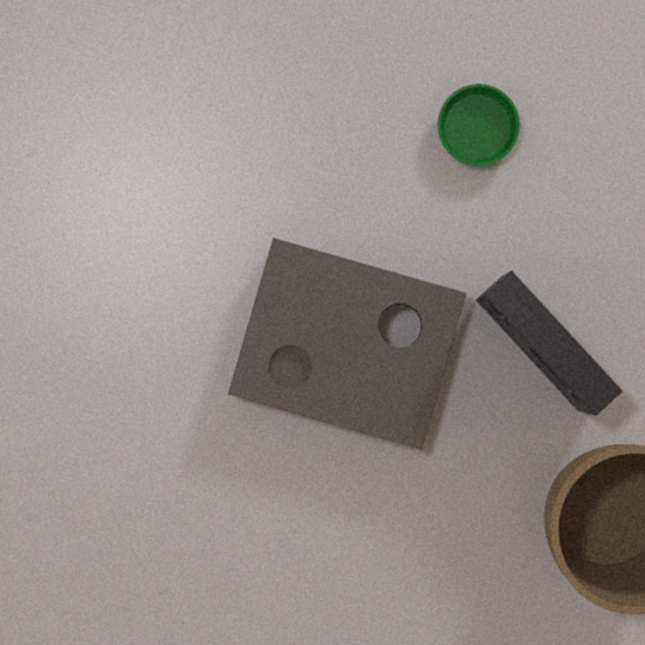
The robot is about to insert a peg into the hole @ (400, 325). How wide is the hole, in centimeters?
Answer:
2.8 centimeters.
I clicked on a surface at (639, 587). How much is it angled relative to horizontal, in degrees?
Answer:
84°.
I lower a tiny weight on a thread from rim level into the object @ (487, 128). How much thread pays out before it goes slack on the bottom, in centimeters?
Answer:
0.9 centimeters.
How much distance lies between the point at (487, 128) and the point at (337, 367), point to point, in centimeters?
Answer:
18.7 centimeters.
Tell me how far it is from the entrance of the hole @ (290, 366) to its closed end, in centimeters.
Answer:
0.5 centimeters.
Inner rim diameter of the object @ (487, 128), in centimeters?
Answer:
5.0 centimeters.
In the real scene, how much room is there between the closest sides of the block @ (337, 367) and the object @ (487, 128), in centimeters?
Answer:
8.2 centimeters.
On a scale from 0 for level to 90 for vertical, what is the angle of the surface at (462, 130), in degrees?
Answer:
0°.
